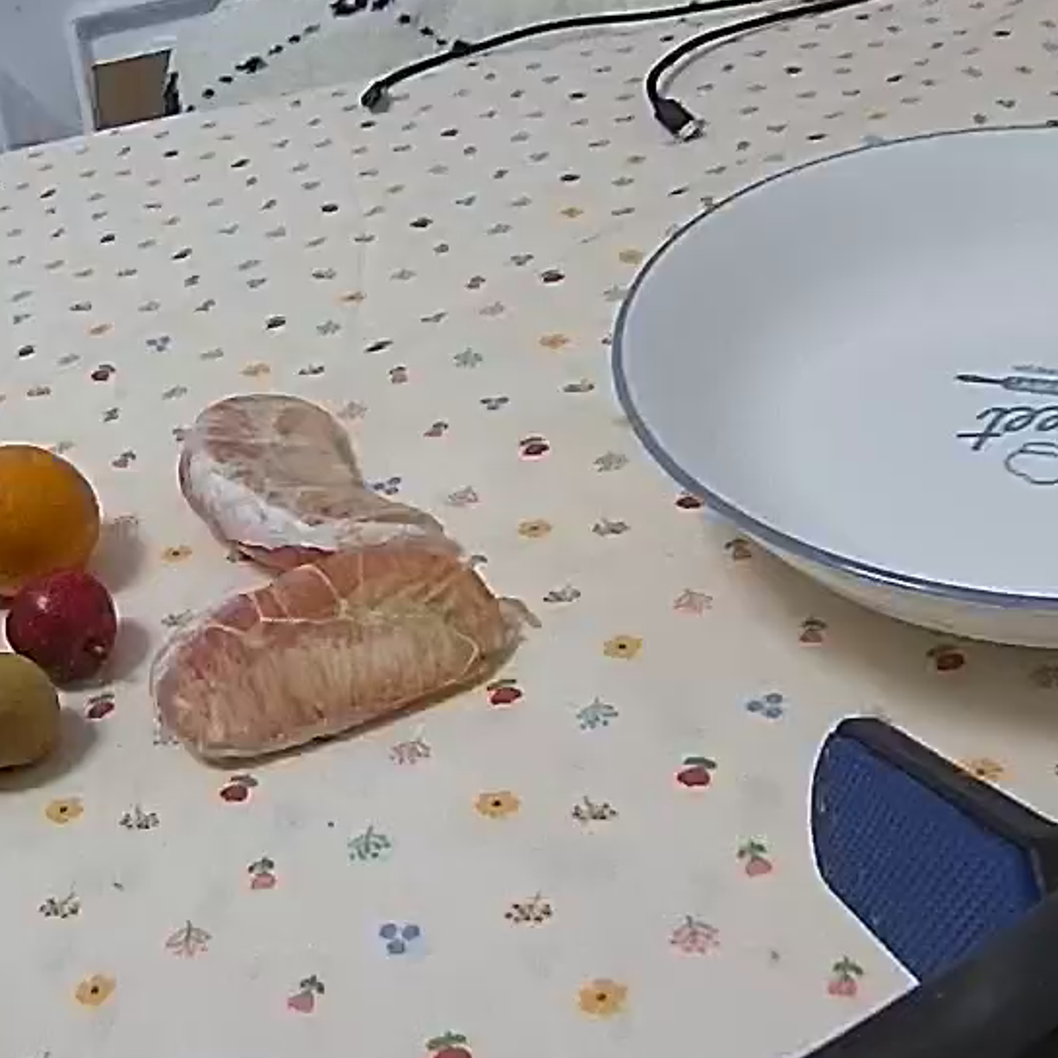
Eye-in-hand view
Prompt: is the peeled pomelo segment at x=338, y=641 less than 8 cm across
Response: Yes

Prompt: Pretend the robot grabs the peeled pomelo segment and brings it to the white plate at x=1039, y=387. Does the gripper carry it left or right in the frame?
Response: right

Prompt: Looking at the frame, which way is the peeled pomelo segment from the white plate at x=1039, y=387, up or down?
Response: down

